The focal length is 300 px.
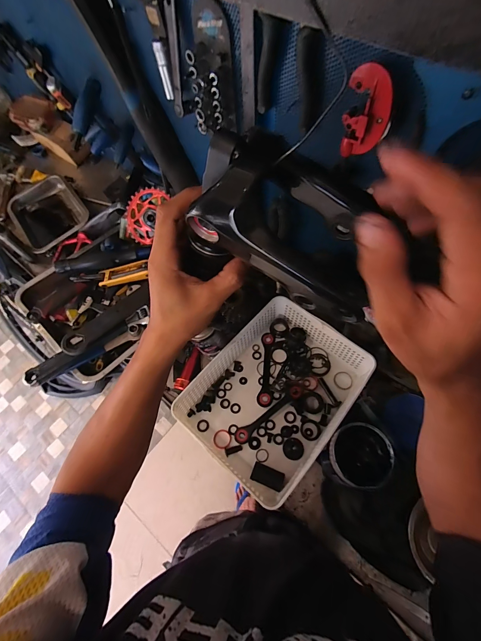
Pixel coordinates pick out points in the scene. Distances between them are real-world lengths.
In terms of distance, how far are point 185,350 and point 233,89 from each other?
49.3cm

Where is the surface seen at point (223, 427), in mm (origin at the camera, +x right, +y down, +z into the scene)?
(-32, 211, 588)

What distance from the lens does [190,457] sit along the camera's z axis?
138.9 cm

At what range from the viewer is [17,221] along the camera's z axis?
35.39 inches

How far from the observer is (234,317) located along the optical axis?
0.61 m

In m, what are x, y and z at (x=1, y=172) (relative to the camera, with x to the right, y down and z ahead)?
(-0.796, -0.494, 1.026)

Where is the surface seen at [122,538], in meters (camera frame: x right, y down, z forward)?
(-0.543, 1.011, 1.383)

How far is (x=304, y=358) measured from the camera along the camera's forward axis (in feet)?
2.09

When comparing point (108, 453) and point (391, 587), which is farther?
point (391, 587)

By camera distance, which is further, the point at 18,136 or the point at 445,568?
the point at 18,136

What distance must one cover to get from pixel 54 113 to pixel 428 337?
1178 mm

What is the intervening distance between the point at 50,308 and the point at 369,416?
0.69 m

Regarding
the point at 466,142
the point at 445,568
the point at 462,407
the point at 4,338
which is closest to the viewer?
the point at 462,407

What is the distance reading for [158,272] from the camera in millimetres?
270

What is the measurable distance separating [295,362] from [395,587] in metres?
0.41

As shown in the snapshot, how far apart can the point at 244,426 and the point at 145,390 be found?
12.29 inches

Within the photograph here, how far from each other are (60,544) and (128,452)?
9.7 cm

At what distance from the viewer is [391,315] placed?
176 millimetres

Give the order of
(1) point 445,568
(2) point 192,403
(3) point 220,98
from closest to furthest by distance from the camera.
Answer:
1. (1) point 445,568
2. (3) point 220,98
3. (2) point 192,403

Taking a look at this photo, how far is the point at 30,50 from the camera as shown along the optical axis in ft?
2.51

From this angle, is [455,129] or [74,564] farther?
[455,129]

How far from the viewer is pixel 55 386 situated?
5.140 ft

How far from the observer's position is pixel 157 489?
1.32 m
